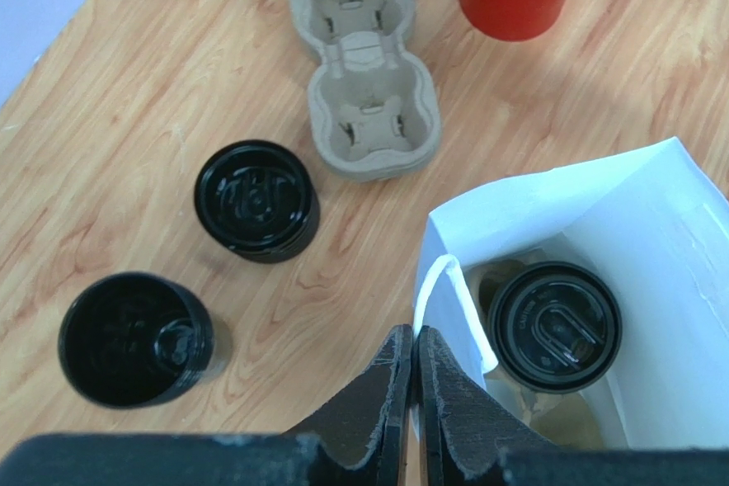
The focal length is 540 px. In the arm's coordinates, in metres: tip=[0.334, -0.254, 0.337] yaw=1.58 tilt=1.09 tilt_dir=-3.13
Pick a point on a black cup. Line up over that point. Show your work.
Black cup: at (140, 351)
Spot straight below the gripper: (418, 379)
Error right in the image ≈ -0.216 m
Error up in the image ≈ 0.016 m
Image right, in the arm's axes = (cos(yaw), sin(yaw)) = (cos(1.58), sin(1.58)) = (-0.009, 1.000)
Image up, in the arm's axes = (-sin(yaw), cos(yaw)) = (-1.000, -0.009)
Move = error right × image right + error up × image up = -0.216 × (-0.009, 1.000) + 0.016 × (-1.000, -0.009) = (-0.014, -0.216) m
Goal = tip + move = (0.334, -0.254) + (-0.014, -0.216) = (0.320, -0.470) m
Length of the move = √((-0.014)² + (-0.216)²) = 0.216 m
Lined up before the move (within 0.02 m)? 0.216 ≥ 0.02, so no
